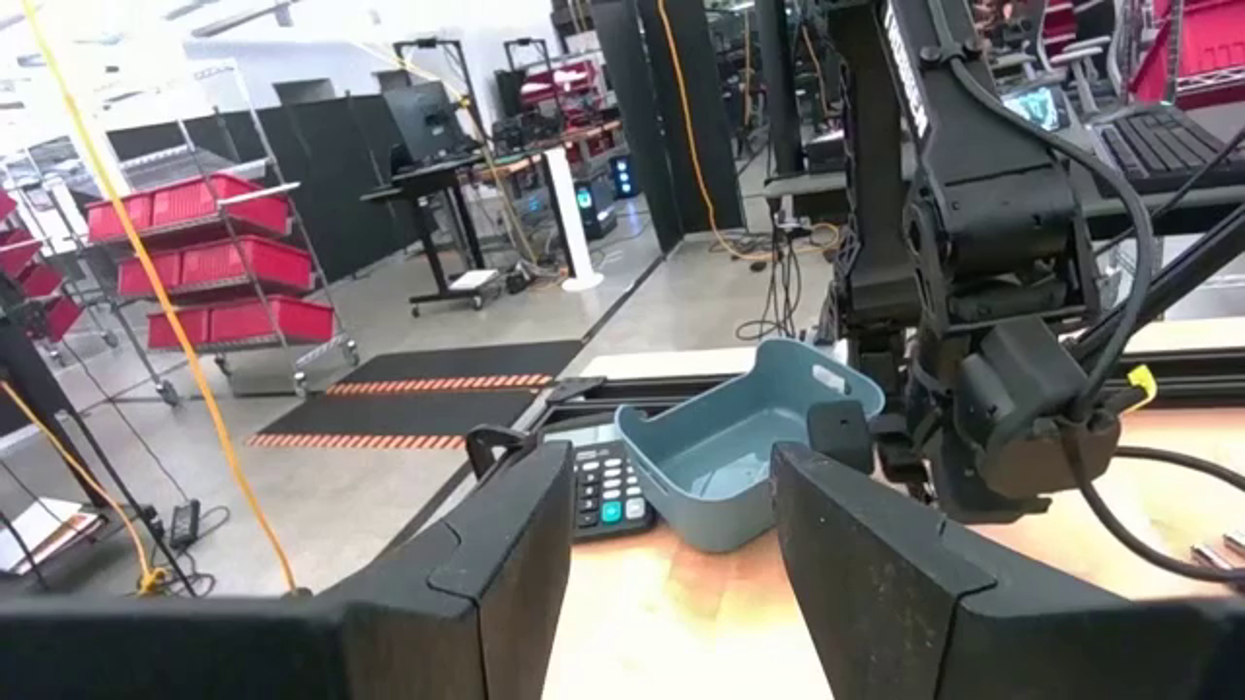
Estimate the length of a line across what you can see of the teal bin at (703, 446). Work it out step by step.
Real size ≈ 21.6 cm
Opposite edges: (644, 493), (875, 387)
Size in pixels = √((875 − 644)² + (493 − 387)²) = 254 px
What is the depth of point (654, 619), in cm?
45.1
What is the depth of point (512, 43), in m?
5.284
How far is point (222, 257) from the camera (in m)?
3.387
